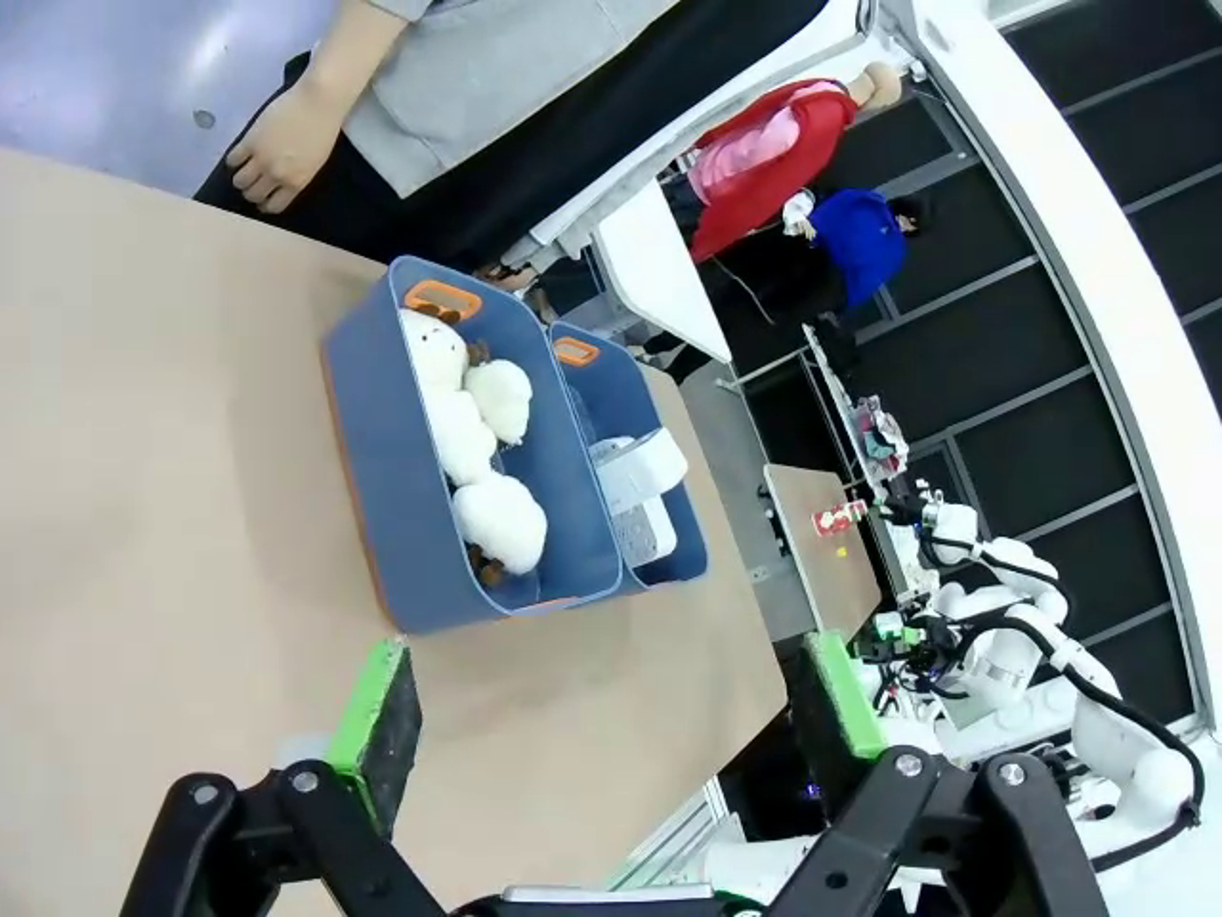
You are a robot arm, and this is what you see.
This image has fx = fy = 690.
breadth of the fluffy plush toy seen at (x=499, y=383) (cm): 4.9
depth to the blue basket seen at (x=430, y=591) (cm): 43.9
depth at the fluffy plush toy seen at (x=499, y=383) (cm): 58.8
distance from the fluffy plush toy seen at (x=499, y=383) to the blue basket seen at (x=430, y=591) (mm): 216
